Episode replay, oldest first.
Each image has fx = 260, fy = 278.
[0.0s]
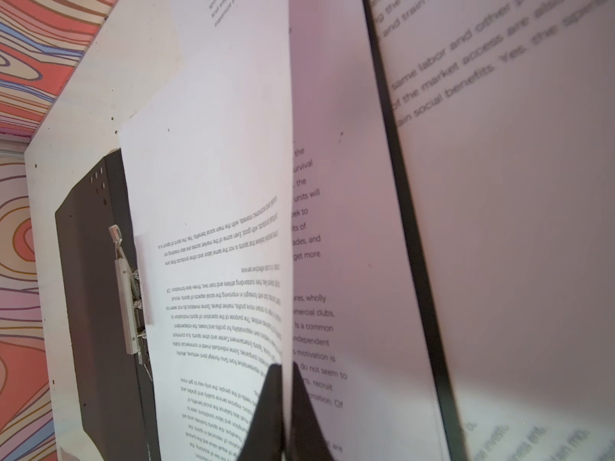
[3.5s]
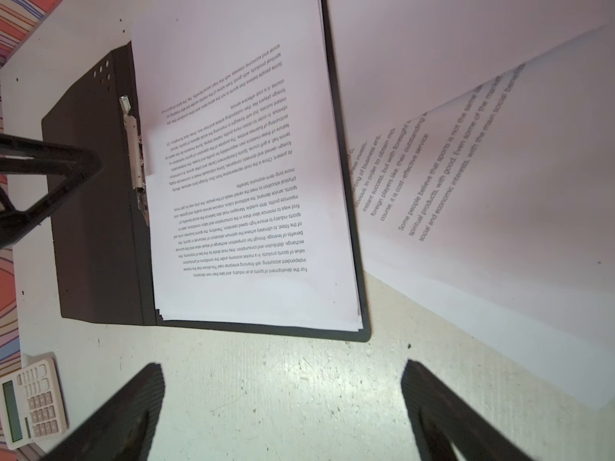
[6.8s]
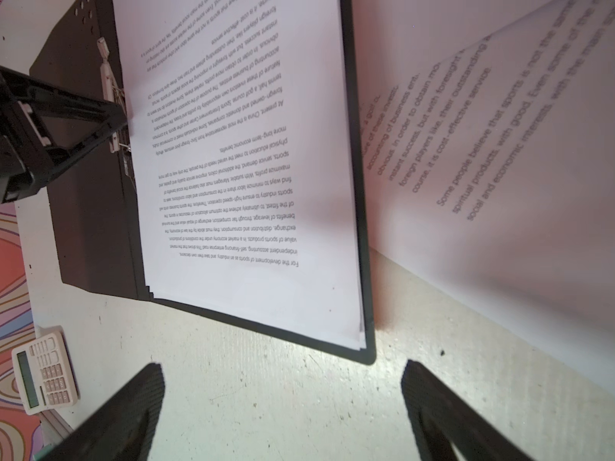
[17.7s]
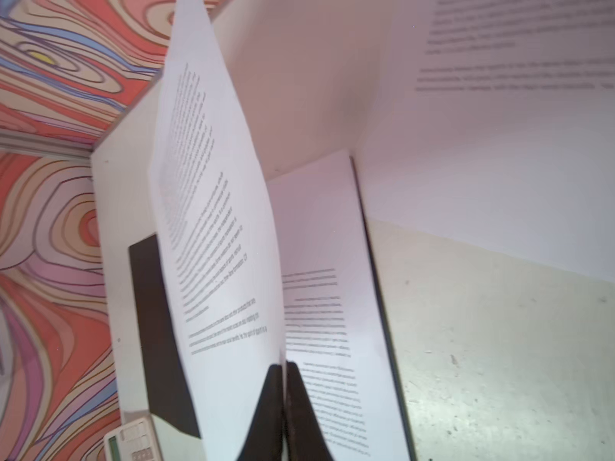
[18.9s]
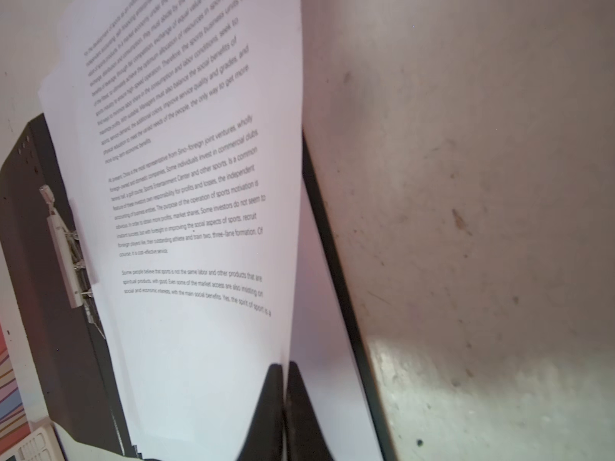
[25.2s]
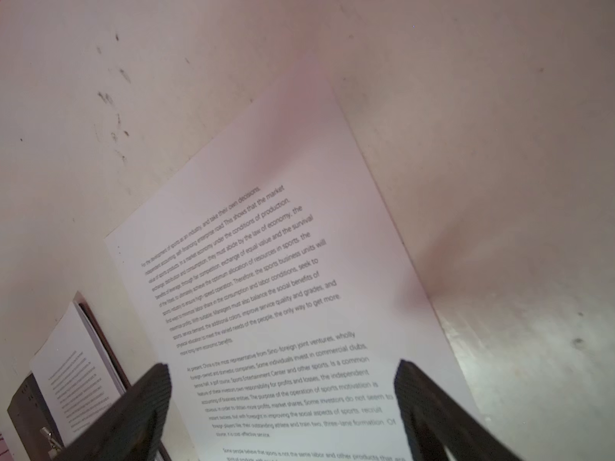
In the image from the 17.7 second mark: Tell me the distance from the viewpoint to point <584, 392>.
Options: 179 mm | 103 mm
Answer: 179 mm
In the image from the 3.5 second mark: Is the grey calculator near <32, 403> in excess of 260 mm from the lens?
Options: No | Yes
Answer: Yes
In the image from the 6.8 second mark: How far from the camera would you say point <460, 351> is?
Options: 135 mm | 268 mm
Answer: 135 mm
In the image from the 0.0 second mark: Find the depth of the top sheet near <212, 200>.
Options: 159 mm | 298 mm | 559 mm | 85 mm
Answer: 159 mm
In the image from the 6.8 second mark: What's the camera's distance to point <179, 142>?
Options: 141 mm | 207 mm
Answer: 207 mm
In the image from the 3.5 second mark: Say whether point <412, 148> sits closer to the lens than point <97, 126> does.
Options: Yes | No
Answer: Yes
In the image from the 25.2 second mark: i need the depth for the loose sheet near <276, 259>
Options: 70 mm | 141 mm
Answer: 141 mm
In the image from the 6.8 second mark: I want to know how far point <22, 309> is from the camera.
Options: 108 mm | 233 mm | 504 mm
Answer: 504 mm
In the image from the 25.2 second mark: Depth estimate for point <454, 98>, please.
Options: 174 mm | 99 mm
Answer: 99 mm
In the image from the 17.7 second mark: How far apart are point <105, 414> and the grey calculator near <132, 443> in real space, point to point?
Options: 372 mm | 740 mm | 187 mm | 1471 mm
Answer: 187 mm
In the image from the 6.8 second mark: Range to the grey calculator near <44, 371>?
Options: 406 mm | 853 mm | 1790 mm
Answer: 406 mm
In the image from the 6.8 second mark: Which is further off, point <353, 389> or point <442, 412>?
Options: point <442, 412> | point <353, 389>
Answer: point <353, 389>
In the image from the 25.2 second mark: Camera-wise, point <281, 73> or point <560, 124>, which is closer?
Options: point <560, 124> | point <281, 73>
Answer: point <560, 124>
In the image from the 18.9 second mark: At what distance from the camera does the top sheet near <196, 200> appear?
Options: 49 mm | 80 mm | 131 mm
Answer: 131 mm
